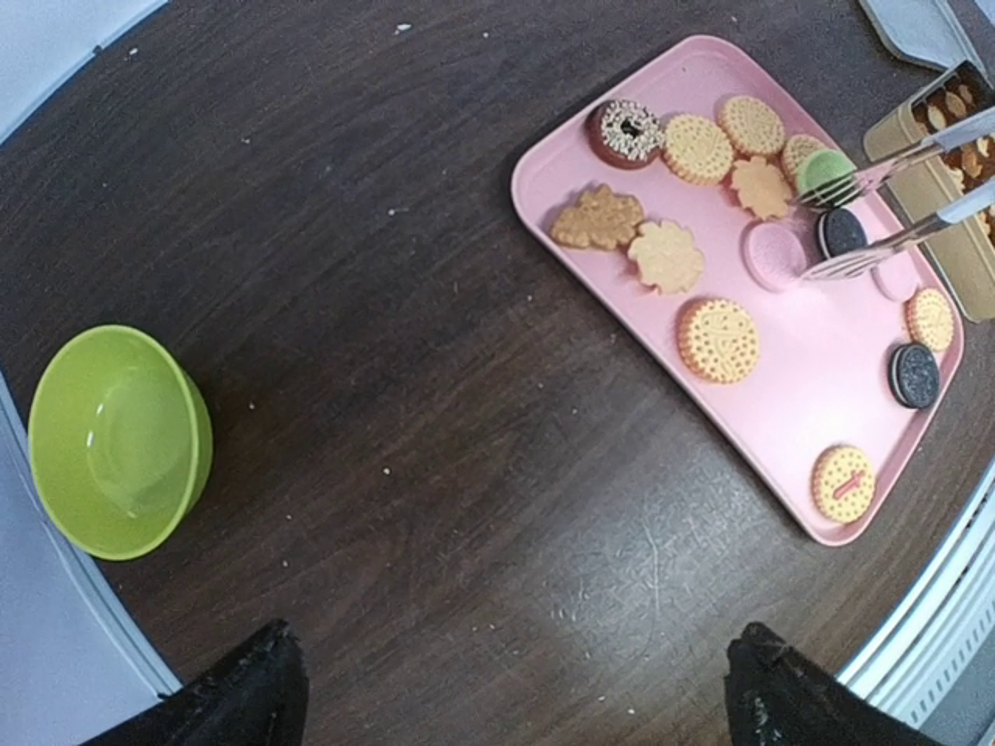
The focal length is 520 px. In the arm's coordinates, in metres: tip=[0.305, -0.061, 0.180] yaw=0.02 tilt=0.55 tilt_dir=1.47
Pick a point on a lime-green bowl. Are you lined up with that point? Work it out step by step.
Lime-green bowl: pixel (118, 423)
Going straight down, the gripper lands at: (491, 531)
Error right in the image ~ -0.211 m
Error up in the image ~ 0.049 m
Image right, in the arm's axes = (cos(yaw), sin(yaw)) = (cos(0.02), sin(0.02)) = (1.000, 0.020)
Image up, in the arm's axes = (-sin(yaw), cos(yaw)) = (-0.020, 1.000)
Move = error right * image right + error up * image up = -0.211 * (1.000, 0.020) + 0.049 * (-0.020, 1.000) = (-0.212, 0.045) m
Target = tip + move = (0.305, -0.061) + (-0.212, 0.045) = (0.093, -0.016) m
Distance to move = sqrt((-0.212)**2 + 0.045**2) = 0.217 m
Lined up (within 0.02 m)? 0.217 >= 0.02, so no
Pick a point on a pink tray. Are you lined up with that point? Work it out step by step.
Pink tray: pixel (816, 395)
Going straight down, the gripper lands at: (491, 531)
Error right in the image ~ 0.199 m
Error up in the image ~ 0.074 m
Image right, in the arm's axes = (cos(yaw), sin(yaw)) = (cos(0.02), sin(0.02)) = (1.000, 0.020)
Image up, in the arm's axes = (-sin(yaw), cos(yaw)) = (-0.020, 1.000)
Move = error right * image right + error up * image up = 0.199 * (1.000, 0.020) + 0.074 * (-0.020, 1.000) = (0.198, 0.078) m
Target = tip + move = (0.305, -0.061) + (0.198, 0.078) = (0.503, 0.017) m
Distance to move = sqrt(0.198**2 + 0.078**2) = 0.213 m
Lined up (within 0.02 m)? 0.213 >= 0.02, so no
